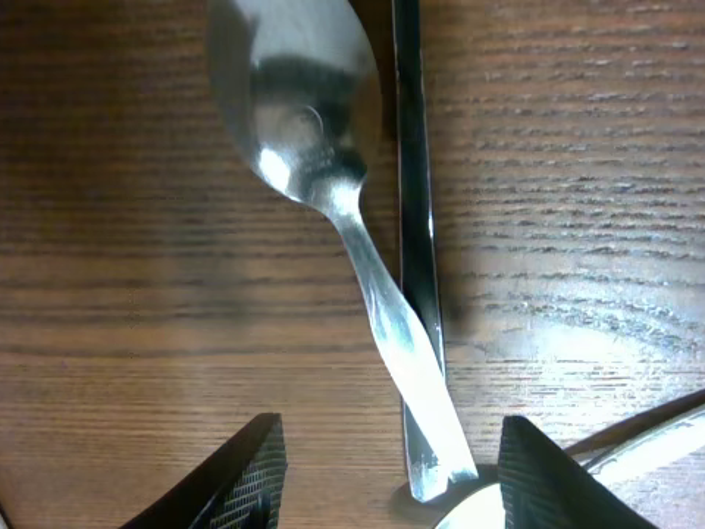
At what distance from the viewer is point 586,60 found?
0.078 metres

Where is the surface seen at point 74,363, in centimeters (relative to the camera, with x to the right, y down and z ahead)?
(-7.0, 2.5, 12.6)

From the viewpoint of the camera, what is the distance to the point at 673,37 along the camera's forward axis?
75 mm

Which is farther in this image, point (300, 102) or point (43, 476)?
point (43, 476)

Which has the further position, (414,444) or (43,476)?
(43,476)

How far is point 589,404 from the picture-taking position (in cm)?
11.3

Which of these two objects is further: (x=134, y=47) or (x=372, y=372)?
(x=372, y=372)

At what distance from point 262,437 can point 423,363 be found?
0.042m

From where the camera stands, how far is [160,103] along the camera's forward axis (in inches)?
3.60

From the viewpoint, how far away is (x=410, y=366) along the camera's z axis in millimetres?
109

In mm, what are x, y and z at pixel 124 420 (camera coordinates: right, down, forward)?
(-62, 43, 134)

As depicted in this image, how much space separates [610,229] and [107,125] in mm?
101

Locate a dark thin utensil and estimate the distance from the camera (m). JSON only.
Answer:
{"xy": [413, 221], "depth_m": 0.096}

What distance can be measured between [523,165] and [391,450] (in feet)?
0.270

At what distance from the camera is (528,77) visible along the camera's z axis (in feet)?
0.266

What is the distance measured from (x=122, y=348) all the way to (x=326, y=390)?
0.051 m

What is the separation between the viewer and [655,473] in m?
0.121

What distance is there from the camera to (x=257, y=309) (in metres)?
0.111

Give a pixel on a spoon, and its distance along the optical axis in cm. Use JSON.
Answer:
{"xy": [288, 88], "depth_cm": 8.5}
